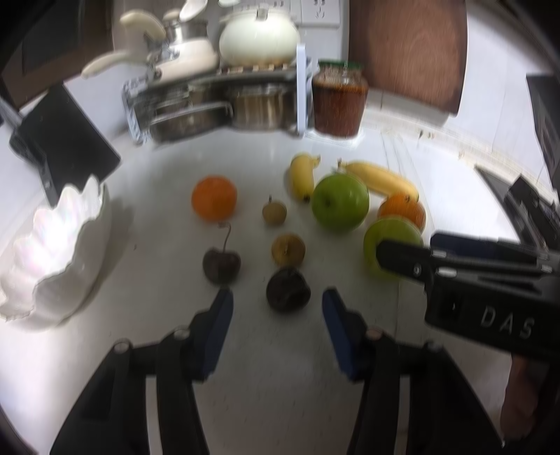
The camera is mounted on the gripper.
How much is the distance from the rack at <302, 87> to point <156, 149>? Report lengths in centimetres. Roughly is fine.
31 cm.

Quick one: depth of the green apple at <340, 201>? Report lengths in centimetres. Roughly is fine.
16 cm.

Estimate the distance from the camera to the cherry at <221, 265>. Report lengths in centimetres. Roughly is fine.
15 cm.

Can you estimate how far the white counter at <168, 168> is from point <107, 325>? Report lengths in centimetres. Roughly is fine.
26 cm.

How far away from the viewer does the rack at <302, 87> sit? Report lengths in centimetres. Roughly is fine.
28 cm.

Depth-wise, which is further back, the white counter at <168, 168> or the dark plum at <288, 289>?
The white counter.

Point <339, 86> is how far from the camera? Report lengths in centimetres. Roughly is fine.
28 cm.

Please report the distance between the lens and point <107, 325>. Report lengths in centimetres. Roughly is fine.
13 cm.

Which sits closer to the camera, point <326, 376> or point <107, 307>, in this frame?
Point <326, 376>.

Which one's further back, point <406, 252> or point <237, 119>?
Point <237, 119>.

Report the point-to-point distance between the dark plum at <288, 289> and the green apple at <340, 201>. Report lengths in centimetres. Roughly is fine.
8 cm.

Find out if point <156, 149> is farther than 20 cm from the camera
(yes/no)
Yes.

